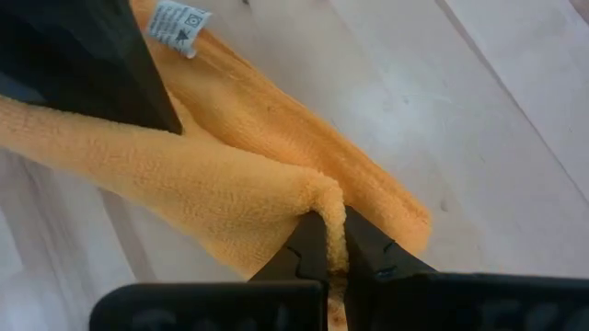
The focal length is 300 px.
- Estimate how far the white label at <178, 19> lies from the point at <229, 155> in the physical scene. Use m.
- 0.062 m
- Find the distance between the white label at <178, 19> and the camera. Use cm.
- 12.2 cm
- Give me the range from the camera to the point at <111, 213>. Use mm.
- 121 mm
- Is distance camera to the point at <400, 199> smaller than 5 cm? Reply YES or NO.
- NO
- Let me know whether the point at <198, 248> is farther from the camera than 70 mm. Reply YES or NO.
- YES
